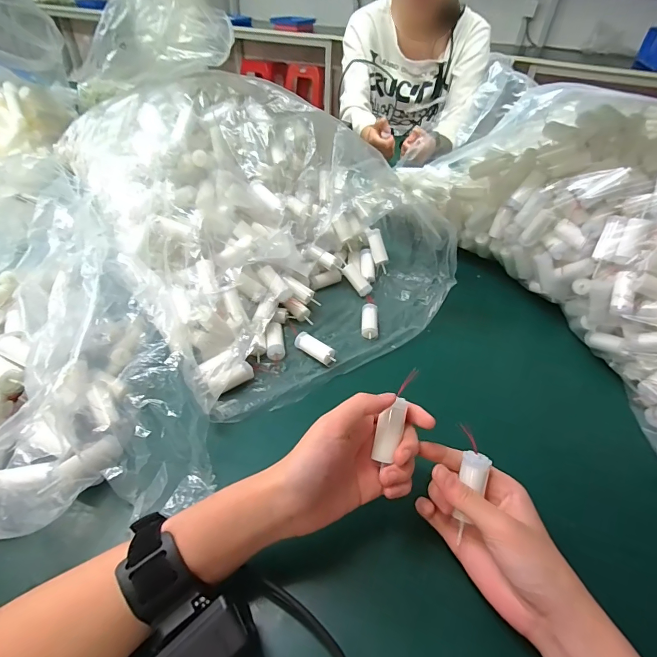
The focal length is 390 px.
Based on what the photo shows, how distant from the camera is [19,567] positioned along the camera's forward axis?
1.032 feet

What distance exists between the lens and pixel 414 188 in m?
0.645

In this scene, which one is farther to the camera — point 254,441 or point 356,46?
point 356,46

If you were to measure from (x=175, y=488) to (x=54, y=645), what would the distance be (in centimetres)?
12.4

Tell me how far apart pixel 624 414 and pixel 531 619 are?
0.269 meters

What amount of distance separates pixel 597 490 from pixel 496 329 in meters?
0.224

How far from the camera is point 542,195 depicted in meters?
0.470

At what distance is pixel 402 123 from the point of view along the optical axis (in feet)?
3.944

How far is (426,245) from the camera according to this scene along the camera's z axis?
1.757 ft

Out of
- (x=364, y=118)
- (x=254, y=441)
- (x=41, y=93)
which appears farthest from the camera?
(x=364, y=118)

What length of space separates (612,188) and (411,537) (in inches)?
16.46

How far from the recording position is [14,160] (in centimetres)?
39.4

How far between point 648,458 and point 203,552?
0.418m

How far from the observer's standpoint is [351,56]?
1.098 m

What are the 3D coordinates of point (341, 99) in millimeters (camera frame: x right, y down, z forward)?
(38, -653, 1109)

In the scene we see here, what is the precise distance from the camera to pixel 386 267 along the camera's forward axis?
22.71 inches

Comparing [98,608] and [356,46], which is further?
[356,46]

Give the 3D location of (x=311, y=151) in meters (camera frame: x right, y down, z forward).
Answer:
(-0.021, -0.218, 0.479)

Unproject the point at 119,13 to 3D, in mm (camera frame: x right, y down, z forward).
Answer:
(-439, -659, 817)

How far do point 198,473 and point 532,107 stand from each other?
661 mm

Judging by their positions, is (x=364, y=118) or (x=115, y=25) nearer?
(x=115, y=25)

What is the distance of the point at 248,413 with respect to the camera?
1.330 ft

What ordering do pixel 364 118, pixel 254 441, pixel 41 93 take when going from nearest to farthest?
pixel 254 441, pixel 41 93, pixel 364 118
